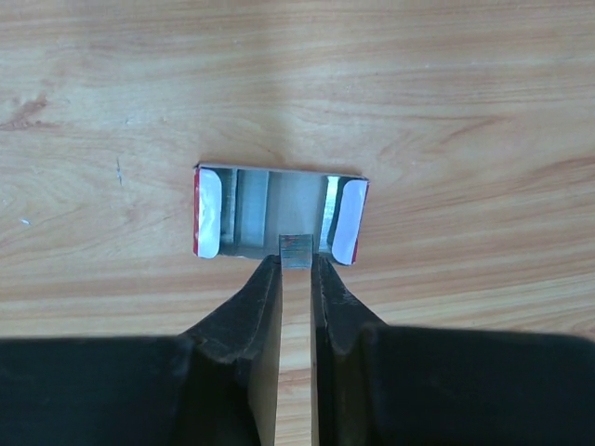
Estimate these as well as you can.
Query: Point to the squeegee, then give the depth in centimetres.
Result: I can't tell, because I don't see any squeegee.
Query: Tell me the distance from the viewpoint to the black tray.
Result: I don't see a black tray.
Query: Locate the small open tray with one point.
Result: 207,207
